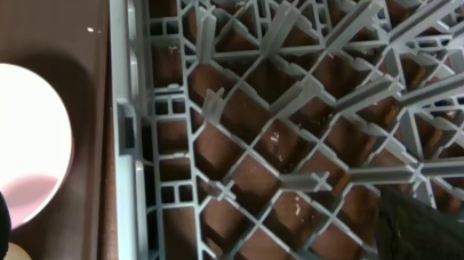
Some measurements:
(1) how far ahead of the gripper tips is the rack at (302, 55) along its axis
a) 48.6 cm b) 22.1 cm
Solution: b) 22.1 cm
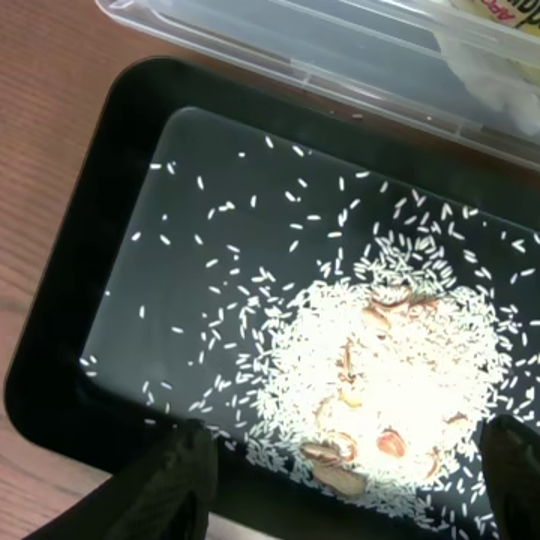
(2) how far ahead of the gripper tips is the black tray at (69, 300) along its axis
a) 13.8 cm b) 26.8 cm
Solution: a) 13.8 cm
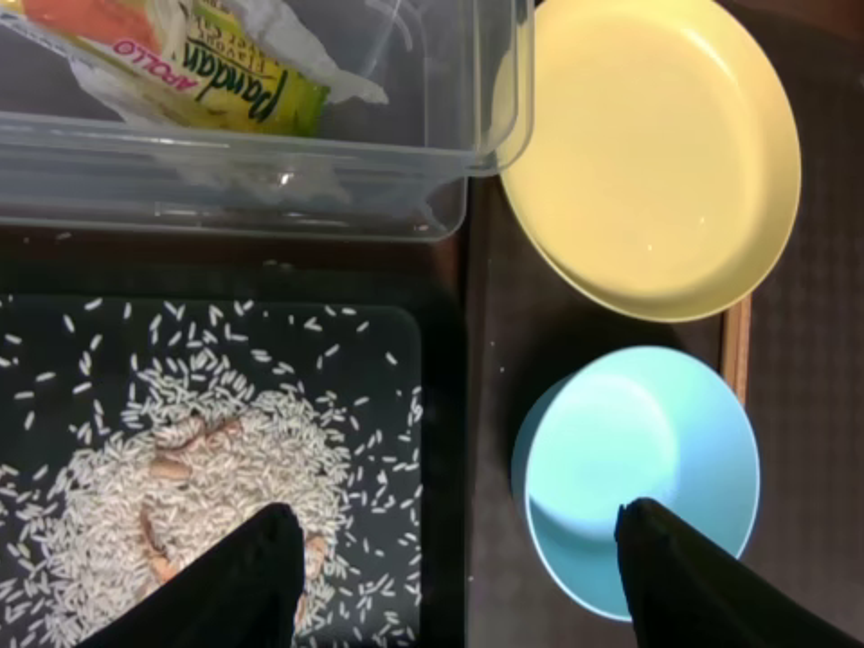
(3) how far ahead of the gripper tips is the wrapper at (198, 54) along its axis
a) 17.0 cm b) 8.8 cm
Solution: a) 17.0 cm
